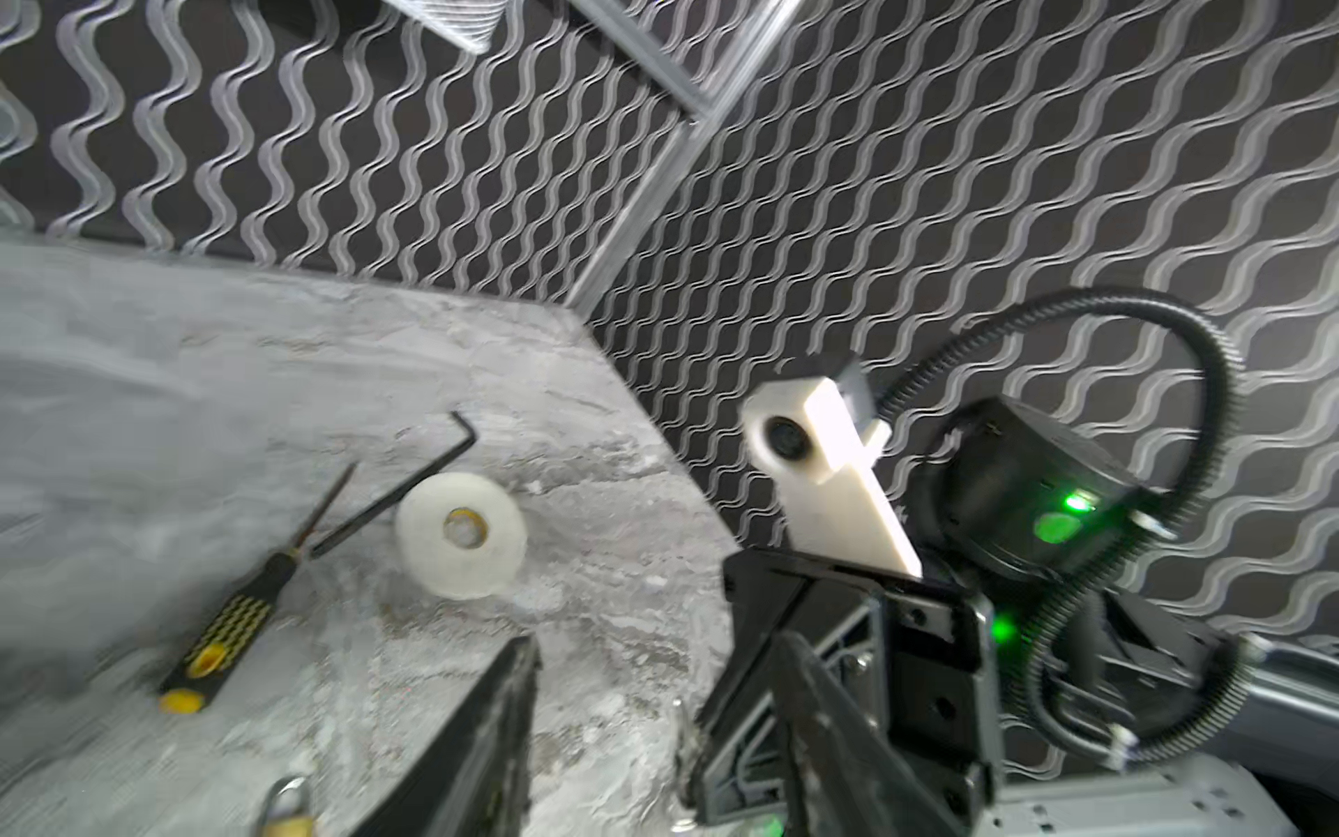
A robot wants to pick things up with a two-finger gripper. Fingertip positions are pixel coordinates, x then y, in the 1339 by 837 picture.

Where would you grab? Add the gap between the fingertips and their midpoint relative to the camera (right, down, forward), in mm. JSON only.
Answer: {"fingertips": [[213, 594], [289, 620]], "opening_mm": 45, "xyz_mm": [-262, 131, 302]}

